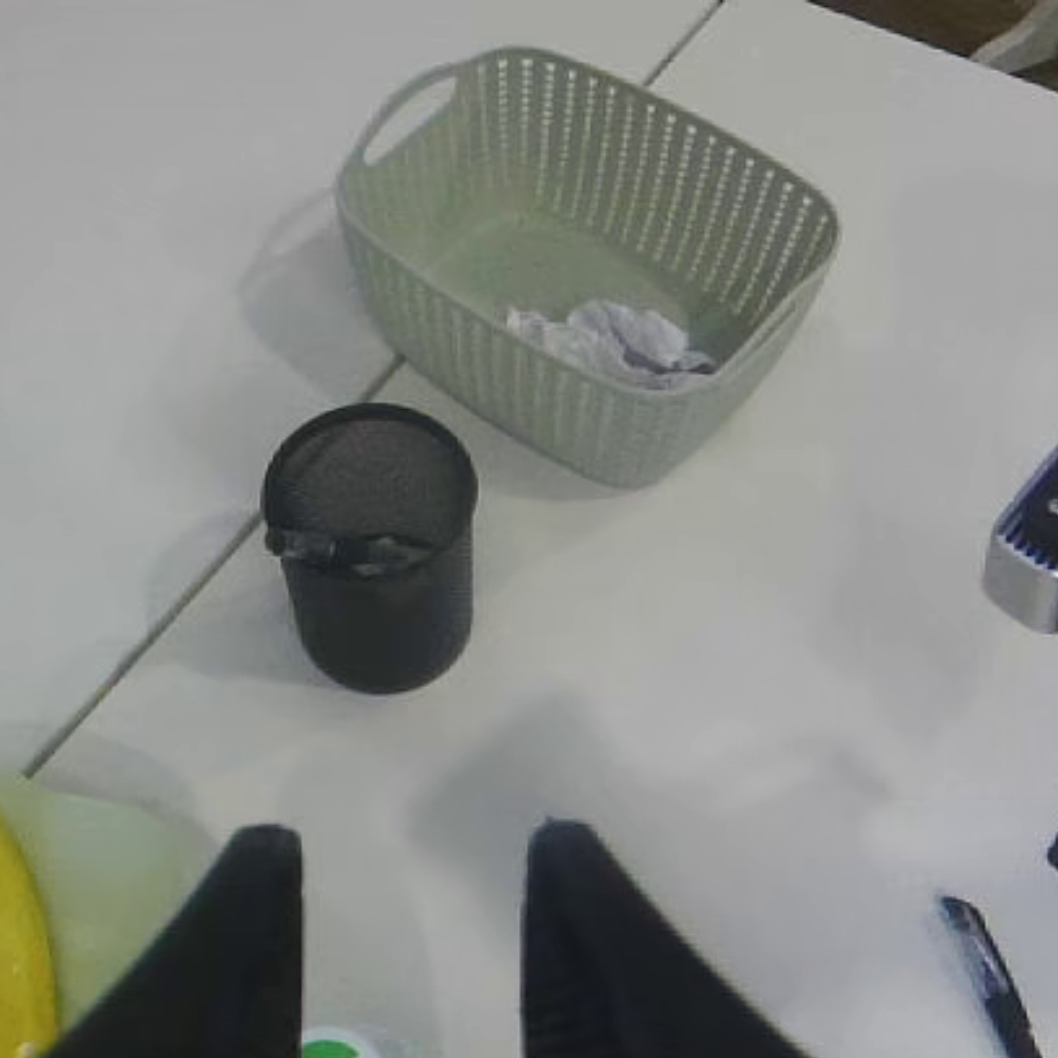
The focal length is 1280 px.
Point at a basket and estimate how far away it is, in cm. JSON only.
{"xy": [596, 258], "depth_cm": 67.8}
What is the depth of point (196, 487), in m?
0.62
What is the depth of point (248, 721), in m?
0.56
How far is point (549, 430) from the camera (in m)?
0.59
